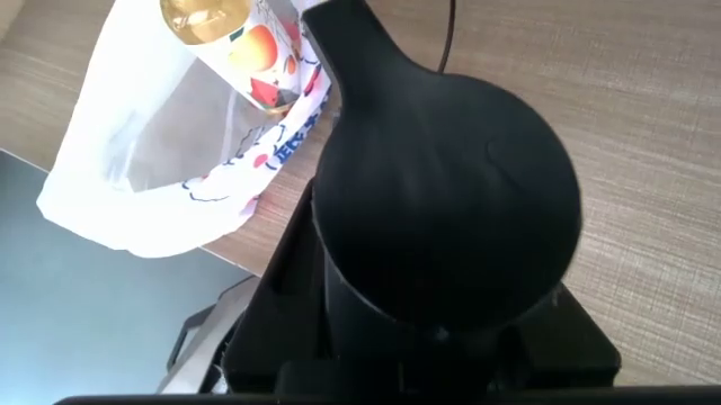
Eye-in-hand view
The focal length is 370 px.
What's the depth of pixel 251,206 in this frame? Roughly is fine.
Answer:
35 centimeters
Which object, pixel 127,57 or pixel 705,132, has more distance to the camera?
Answer:
pixel 127,57
Based on this photo, what's the distance between pixel 696,276 and pixel 183,218? Roughly is fine.
Answer:
37 centimeters
Give the depth of pixel 714,205 relative to the camera. Roughly is fine.
Answer:
25 centimeters
How far are pixel 676,198 and pixel 127,57 from each other? Roughly is fine.
Answer:
45 centimeters
Distance from camera to pixel 696,276: does it exceed 50 centimeters? Write 1 for yes and 0 for no.
Answer:
0
Depth of pixel 676,198 from the viewer? Roughly is fine.
Answer:
26 centimeters
